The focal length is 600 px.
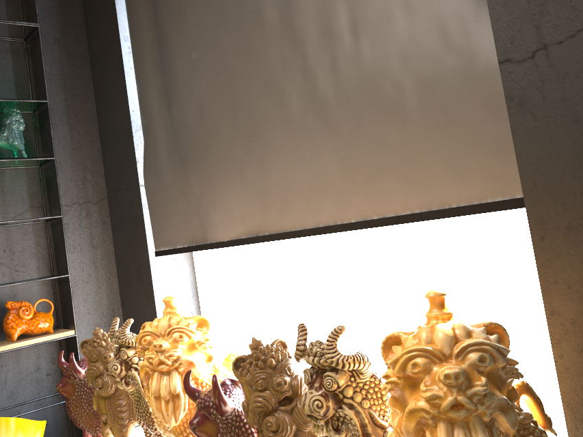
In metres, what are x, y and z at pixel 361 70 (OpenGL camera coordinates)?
(0.24, 0.51, -2.07)

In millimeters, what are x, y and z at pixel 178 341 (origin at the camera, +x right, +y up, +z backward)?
(-358, -385, -1924)

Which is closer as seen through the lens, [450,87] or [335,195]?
[450,87]

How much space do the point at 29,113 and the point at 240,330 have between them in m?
1.98

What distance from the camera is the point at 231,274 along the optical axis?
4.23m

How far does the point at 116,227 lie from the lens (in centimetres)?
363

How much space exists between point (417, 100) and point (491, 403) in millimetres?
1069

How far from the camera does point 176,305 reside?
3436mm

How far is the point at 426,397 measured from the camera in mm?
1099

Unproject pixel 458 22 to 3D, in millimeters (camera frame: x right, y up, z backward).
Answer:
(497, 583, -1774)

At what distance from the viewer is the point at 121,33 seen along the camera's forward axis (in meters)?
3.39

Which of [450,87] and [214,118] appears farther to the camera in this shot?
[214,118]

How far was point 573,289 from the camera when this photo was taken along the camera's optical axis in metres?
1.40

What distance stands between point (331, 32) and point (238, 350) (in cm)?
263

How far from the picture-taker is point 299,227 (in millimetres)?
2406

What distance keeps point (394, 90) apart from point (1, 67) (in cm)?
264

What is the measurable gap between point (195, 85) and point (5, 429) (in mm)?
1624

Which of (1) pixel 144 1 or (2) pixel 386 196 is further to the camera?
(1) pixel 144 1

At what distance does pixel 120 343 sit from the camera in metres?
2.21

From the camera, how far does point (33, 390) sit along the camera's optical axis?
348cm

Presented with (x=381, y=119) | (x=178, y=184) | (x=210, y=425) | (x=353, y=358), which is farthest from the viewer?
(x=178, y=184)

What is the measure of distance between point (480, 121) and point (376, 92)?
0.40 meters

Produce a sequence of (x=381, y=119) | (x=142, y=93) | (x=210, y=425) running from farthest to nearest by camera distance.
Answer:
(x=142, y=93)
(x=381, y=119)
(x=210, y=425)
